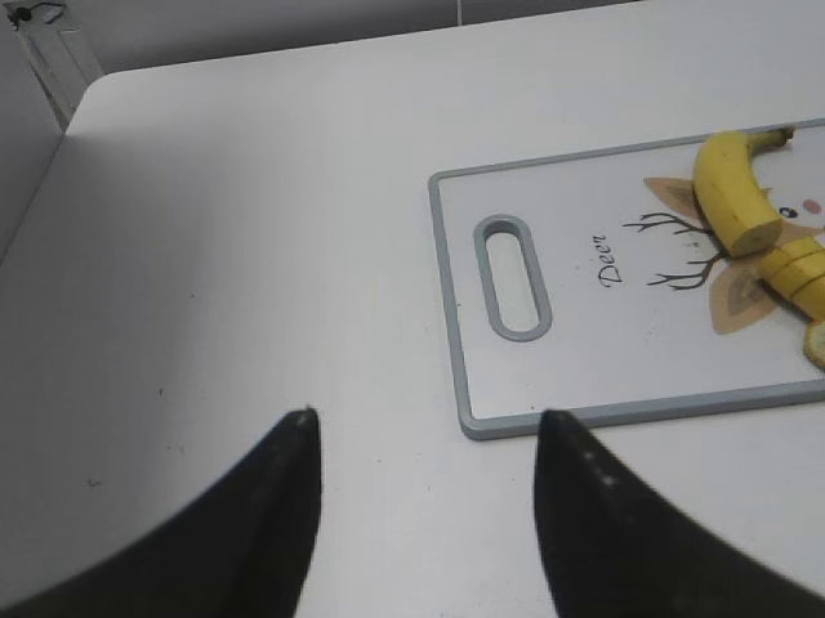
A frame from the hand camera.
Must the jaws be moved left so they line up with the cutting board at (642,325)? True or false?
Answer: False
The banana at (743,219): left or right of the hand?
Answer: right
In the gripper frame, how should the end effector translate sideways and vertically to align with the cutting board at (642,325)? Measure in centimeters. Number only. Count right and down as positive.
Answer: [13.5, 8.6]
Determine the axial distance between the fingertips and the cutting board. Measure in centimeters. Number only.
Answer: 26.0
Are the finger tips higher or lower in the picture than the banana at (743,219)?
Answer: Lower
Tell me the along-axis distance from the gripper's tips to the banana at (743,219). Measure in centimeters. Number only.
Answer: 28.6
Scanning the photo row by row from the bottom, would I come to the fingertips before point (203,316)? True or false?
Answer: True
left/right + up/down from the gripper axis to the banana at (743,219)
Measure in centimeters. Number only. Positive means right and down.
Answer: [19.8, 2.6]
